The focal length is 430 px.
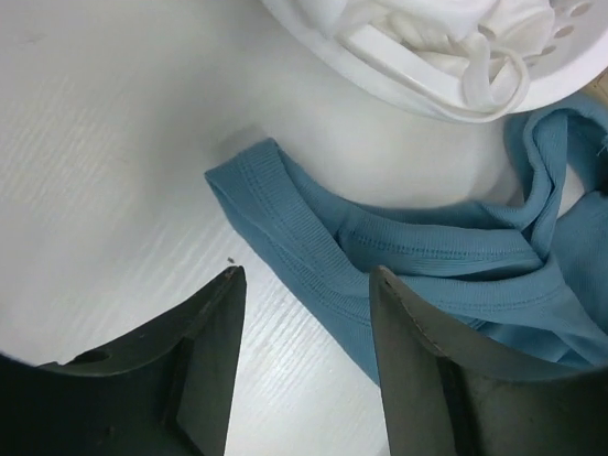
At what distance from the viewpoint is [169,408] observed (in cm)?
7.4

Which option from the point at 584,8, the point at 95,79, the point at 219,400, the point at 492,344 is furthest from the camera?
the point at 95,79

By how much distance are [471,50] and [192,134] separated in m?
0.134

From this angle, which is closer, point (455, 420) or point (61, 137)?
point (455, 420)

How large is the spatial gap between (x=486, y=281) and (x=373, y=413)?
11.0 cm

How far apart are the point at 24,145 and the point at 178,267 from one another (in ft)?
0.302

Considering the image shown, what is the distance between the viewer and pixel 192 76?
21.0 cm

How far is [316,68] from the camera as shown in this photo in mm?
224

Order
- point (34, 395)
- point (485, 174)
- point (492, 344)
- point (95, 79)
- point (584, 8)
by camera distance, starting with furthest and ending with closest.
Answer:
point (485, 174) > point (95, 79) > point (584, 8) > point (492, 344) > point (34, 395)

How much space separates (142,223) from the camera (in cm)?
21.8

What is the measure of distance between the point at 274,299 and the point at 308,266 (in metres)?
0.038

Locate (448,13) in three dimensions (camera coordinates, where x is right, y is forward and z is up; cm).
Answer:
(4.8, 14.1, 7.1)

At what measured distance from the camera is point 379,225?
0.235 m

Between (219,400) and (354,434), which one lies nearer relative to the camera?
(219,400)

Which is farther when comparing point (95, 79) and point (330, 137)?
point (330, 137)

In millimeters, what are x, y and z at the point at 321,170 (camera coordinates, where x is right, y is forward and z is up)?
(9, 234, 32)

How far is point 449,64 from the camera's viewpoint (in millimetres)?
150

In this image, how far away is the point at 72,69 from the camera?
7.77 inches

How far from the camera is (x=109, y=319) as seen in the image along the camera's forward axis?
0.733 ft

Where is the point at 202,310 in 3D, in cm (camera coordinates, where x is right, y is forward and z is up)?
(-2.4, 10.3, -2.0)

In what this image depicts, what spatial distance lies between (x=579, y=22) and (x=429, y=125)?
0.087 metres

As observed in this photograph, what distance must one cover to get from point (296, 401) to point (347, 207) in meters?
0.121

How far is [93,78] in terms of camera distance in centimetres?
20.0
